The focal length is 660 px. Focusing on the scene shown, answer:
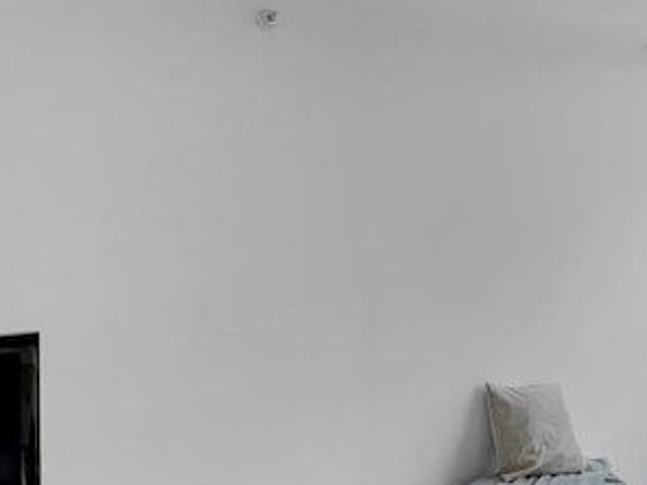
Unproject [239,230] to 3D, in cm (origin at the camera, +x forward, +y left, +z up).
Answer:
(259, 32, 6)

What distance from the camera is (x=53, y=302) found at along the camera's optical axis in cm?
233

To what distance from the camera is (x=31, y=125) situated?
88.1 inches

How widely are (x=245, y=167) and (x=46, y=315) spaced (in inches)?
33.9

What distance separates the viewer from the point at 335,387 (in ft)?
9.30

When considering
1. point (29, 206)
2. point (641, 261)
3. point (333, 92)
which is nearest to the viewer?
point (29, 206)

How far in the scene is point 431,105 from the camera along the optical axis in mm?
2891

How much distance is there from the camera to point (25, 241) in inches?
89.5

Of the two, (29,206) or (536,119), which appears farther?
(536,119)

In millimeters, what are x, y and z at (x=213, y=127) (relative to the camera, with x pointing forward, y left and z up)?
(2496, 415, 444)

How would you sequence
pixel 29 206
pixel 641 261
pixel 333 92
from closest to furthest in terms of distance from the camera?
pixel 29 206 < pixel 333 92 < pixel 641 261

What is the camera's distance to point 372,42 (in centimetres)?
273

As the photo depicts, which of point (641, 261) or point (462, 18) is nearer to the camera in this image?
point (462, 18)

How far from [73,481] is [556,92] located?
8.69 ft

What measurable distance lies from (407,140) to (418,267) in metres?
0.57

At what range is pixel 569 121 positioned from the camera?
3.22m

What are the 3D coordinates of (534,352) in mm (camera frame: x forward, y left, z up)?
(3261, -1042, -528)

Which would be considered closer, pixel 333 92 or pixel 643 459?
pixel 333 92

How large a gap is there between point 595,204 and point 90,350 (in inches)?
97.3

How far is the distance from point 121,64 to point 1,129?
0.45 metres

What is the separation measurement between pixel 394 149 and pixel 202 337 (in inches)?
43.7

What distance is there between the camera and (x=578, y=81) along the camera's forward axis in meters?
3.21

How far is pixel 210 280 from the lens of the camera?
8.41 feet
